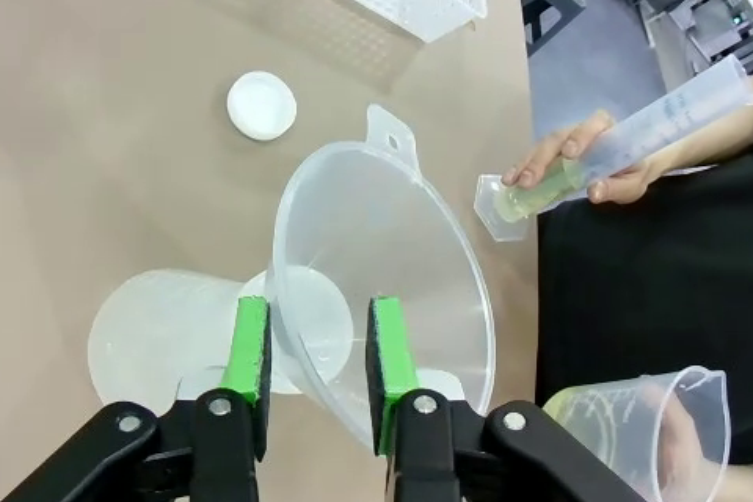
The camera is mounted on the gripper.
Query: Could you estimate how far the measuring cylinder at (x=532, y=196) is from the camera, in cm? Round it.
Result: About 48 centimetres.
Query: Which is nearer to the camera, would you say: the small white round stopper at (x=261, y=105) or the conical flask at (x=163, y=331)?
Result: Closer: the conical flask
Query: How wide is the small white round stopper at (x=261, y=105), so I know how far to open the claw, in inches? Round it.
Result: That'd be about 2 inches.
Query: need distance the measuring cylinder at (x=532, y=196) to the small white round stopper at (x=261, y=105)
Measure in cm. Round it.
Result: Roughly 25 centimetres.
